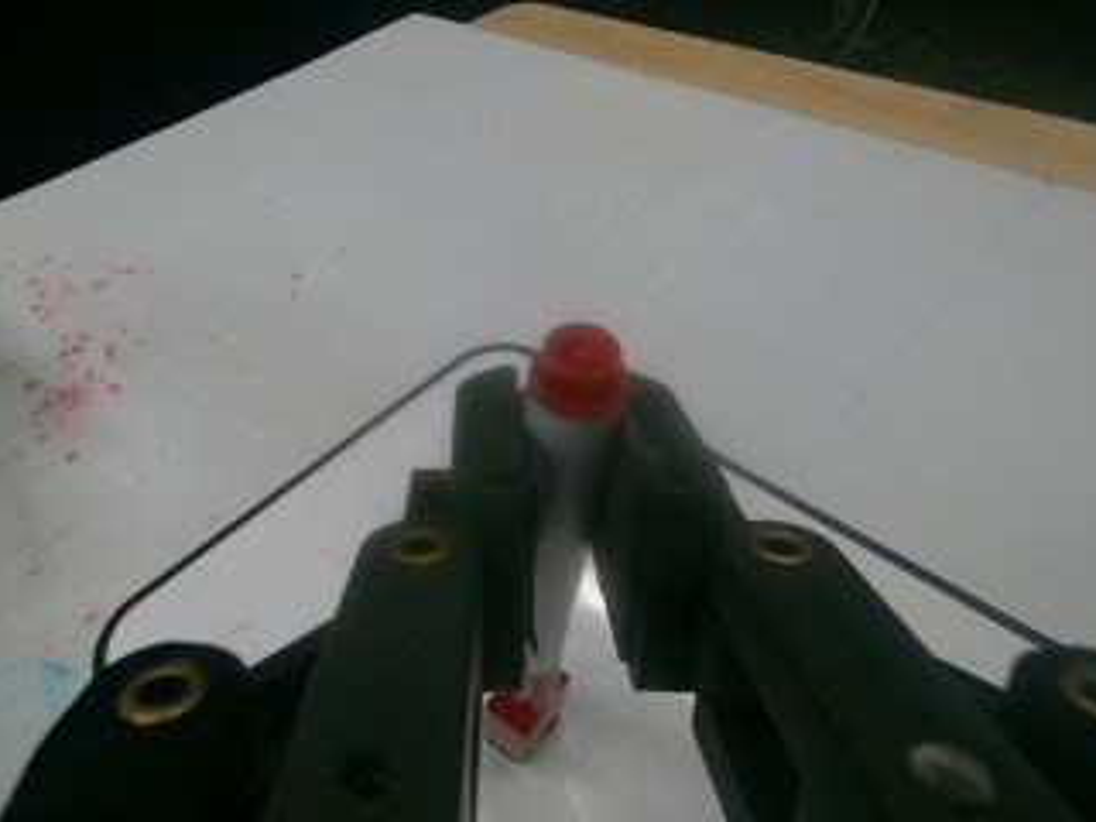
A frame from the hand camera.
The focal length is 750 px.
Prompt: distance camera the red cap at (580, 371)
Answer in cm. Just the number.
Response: 8.7

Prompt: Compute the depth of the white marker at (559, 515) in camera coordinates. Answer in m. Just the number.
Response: 0.096

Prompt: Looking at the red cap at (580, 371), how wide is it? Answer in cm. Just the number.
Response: 1.1

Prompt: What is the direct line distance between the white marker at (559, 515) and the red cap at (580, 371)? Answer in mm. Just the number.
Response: 20

